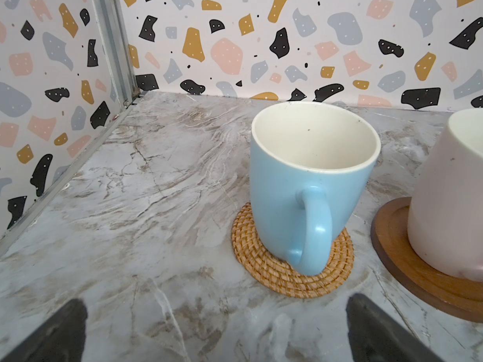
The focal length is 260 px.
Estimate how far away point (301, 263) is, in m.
0.148
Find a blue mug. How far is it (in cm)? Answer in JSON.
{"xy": [315, 145], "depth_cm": 22.2}
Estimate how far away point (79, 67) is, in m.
0.422
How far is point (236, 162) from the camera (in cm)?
33.5
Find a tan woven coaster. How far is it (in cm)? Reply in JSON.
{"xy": [270, 271], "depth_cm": 21.9}
